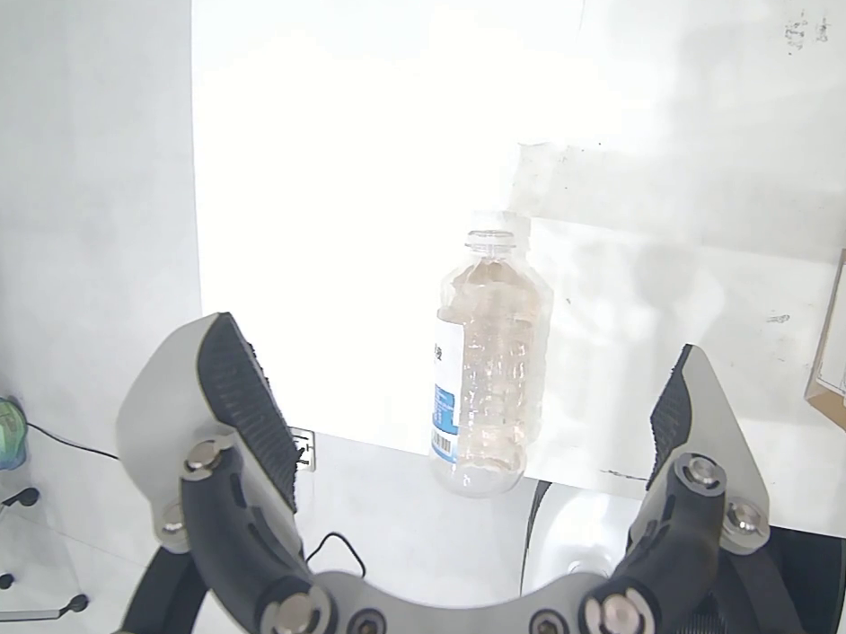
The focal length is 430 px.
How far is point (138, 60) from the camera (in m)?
0.95
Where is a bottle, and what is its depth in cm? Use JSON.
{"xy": [491, 303], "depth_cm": 22.6}
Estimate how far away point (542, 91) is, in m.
0.27
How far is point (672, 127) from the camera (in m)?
0.25
